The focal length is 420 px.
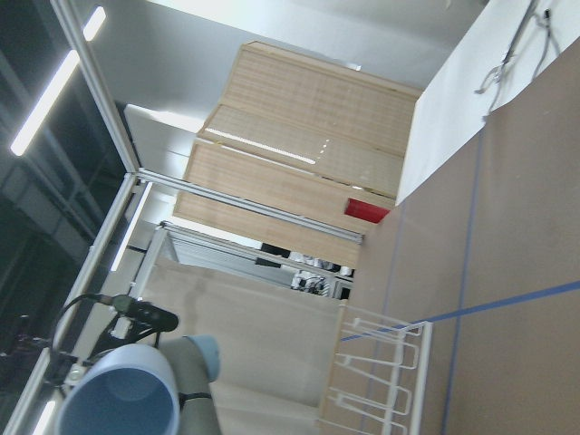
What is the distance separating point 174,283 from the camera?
1.74 metres

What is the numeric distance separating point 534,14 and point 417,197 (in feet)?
1.53

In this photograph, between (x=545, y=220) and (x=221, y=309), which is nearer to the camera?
(x=545, y=220)

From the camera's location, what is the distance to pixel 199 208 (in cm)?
205.2

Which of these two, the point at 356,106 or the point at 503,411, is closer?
the point at 503,411

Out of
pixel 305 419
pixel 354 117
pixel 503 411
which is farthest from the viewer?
pixel 354 117

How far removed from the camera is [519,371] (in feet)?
1.73

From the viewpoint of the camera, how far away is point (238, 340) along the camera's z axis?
5.513 ft

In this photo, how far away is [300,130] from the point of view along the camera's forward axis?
90.24 inches

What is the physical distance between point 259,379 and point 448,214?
110.4 cm

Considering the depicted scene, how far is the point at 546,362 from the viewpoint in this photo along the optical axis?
1.601 ft

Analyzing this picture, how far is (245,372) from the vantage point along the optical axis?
1.64 metres

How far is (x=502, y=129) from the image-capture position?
0.74 m

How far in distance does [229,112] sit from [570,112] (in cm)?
190.5

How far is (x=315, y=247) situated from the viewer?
2.04m

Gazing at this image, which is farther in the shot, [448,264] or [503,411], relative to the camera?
[448,264]

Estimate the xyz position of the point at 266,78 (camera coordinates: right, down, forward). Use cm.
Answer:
(-13.5, -79.7, 241.9)

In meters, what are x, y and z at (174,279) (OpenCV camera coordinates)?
(-0.484, 0.266, 1.749)

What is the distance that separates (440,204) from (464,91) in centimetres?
48.5

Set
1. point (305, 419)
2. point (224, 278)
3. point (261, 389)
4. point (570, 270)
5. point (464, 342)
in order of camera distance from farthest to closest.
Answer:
point (224, 278) > point (261, 389) > point (305, 419) > point (464, 342) > point (570, 270)

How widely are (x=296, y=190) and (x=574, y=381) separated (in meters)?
1.70

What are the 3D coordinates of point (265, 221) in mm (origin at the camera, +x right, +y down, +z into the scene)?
(-120, 28, 2072)

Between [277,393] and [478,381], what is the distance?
46.29 inches
